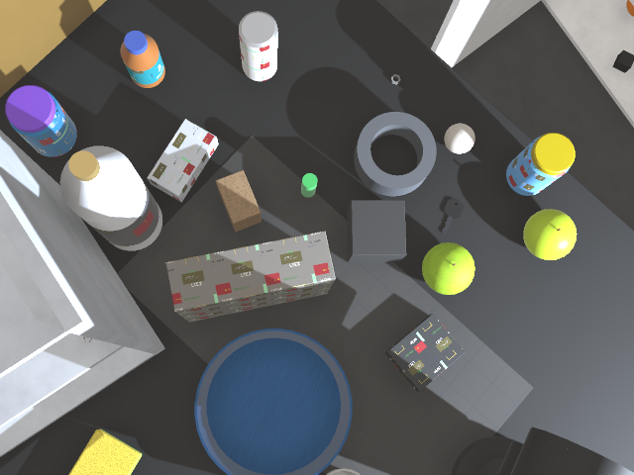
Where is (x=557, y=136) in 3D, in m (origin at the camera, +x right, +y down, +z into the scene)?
(0.324, -0.137, 1.107)

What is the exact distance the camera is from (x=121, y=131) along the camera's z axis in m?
1.212

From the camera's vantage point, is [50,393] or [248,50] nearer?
[50,393]

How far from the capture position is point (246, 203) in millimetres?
1133

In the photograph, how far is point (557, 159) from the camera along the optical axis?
1101 millimetres

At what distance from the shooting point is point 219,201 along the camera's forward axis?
1.200 meters

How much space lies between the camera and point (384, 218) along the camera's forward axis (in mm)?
1136

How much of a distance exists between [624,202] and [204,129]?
50.68 inches

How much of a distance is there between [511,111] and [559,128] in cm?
13.0

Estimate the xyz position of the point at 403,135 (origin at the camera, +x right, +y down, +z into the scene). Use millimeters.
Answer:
(129, -153, 1222)

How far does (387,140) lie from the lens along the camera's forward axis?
1230mm

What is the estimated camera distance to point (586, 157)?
210.1cm

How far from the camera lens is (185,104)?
4.016 ft

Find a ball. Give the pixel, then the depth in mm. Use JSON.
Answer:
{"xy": [460, 139], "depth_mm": 1191}

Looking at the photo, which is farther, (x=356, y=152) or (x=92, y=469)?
(x=356, y=152)

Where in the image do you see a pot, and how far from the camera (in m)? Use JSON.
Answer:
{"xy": [273, 405], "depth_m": 1.148}

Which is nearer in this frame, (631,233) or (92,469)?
(92,469)

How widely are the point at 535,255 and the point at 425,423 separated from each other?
287 millimetres

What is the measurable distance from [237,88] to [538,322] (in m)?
0.564
